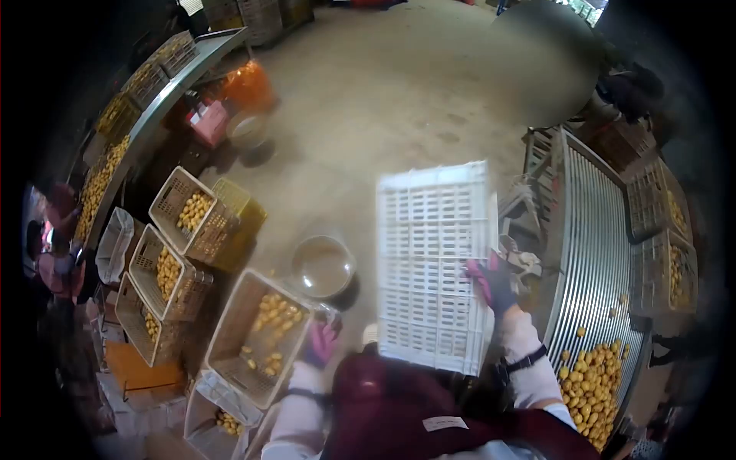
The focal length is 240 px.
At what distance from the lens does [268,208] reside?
1531mm

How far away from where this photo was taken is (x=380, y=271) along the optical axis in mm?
609

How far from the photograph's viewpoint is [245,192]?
124.0 cm

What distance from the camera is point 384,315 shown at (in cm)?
59.4

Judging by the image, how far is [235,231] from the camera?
1.196m

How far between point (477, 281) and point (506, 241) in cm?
42.1

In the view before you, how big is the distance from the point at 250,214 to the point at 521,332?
56.27 inches

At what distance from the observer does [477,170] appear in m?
0.462

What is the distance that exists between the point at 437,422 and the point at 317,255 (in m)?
1.154

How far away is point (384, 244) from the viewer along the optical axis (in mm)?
594

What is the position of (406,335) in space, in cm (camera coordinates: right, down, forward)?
(6.3, 25.2, 55.3)

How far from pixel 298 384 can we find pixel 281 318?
69.0 cm

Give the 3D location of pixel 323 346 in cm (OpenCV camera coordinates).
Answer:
(-14.9, 28.6, 55.0)

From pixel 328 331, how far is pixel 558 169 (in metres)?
1.009

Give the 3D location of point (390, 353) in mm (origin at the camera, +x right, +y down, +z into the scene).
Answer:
(24, 321, 587)

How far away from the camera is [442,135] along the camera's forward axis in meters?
1.618

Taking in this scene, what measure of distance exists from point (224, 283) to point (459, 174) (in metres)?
1.620

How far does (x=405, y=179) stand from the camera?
0.549m
